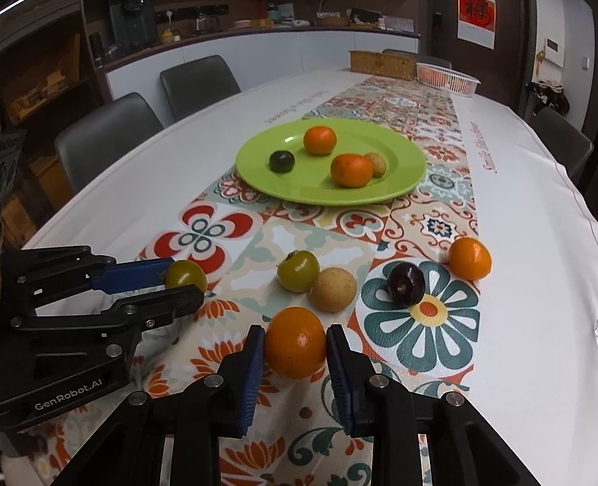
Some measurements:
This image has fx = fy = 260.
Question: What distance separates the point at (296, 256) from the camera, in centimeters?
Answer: About 16.7 cm from the camera.

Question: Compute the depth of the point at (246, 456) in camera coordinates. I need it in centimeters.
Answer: It's 10.1 cm away.

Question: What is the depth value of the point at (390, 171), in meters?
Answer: Approximately 0.266 m.

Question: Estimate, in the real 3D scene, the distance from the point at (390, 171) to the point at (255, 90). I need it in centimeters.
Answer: 60.1 cm

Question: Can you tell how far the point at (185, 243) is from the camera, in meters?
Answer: That's 0.219 m.

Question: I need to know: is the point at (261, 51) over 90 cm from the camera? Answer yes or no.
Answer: yes

